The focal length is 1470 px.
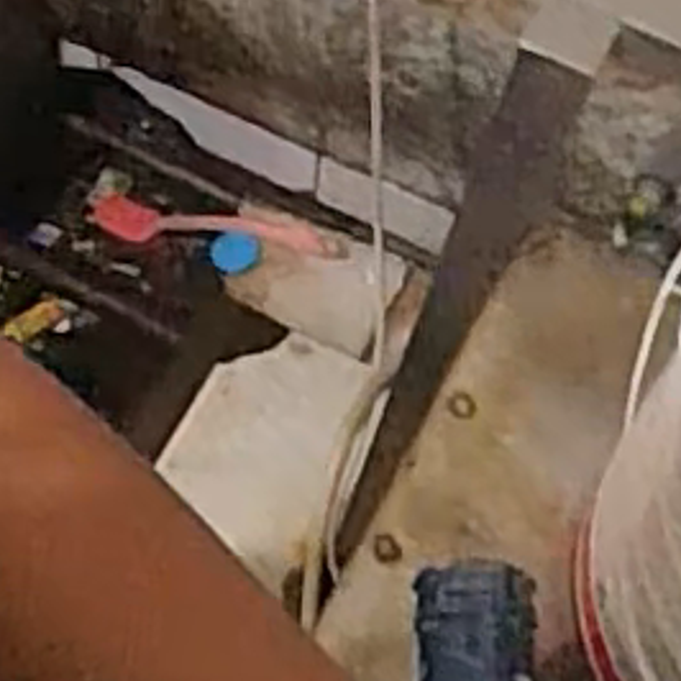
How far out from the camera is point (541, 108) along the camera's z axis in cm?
138.6

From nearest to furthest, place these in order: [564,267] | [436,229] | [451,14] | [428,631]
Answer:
1. [428,631]
2. [564,267]
3. [451,14]
4. [436,229]

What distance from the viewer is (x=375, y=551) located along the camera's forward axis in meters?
0.81

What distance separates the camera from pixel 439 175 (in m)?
1.55

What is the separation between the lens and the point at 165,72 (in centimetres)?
161.4

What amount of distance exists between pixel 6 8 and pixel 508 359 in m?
0.96

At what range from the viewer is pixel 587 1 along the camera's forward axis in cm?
127.2

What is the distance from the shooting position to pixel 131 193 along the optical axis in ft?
6.02

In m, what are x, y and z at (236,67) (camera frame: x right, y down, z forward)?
(-0.111, -0.292, 1.551)

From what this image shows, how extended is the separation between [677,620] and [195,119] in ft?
3.67

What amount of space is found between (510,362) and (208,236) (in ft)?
3.06

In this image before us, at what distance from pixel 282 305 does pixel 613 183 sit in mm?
448

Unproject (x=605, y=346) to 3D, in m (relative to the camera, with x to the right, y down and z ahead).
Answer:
(0.156, 0.003, 0.890)

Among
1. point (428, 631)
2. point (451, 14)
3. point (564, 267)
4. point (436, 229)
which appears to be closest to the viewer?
point (428, 631)

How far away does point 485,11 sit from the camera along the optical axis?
1.33 meters

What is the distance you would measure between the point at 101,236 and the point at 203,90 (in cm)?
28.8

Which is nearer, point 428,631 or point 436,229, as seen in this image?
point 428,631

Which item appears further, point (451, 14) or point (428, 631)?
point (451, 14)

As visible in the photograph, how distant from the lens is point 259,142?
1.66 meters

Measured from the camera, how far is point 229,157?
1.71 meters

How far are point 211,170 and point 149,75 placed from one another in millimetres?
160

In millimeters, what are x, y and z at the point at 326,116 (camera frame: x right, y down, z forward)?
(-15, -240, 1558)
